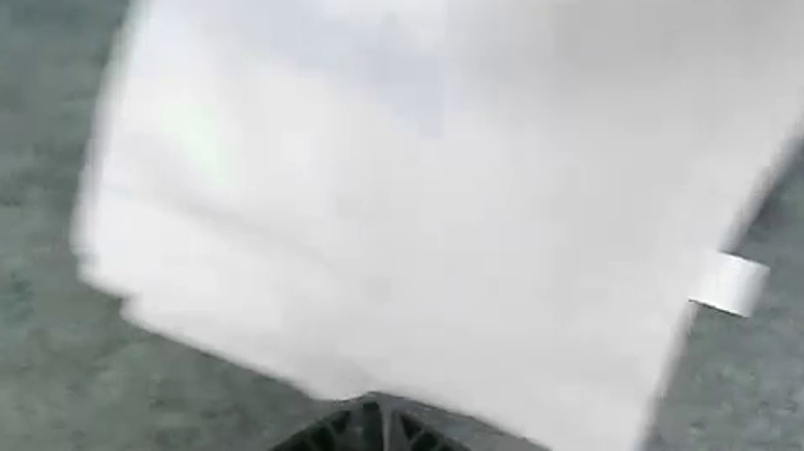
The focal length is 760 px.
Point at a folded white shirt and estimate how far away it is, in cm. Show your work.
Position in the image: (452, 151)
Opposite edges: (125, 26), (774, 180)
Span in pixels = √((774 - 125)² + (180 - 26)²) = 667 px
Physical span ≈ 17.1 cm
Depth = focal length × physical span / span in pixels = 760 × 17.1 / 667 = 19.5 cm
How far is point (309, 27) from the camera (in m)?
0.19
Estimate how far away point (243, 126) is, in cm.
19.3
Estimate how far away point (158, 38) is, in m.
0.19
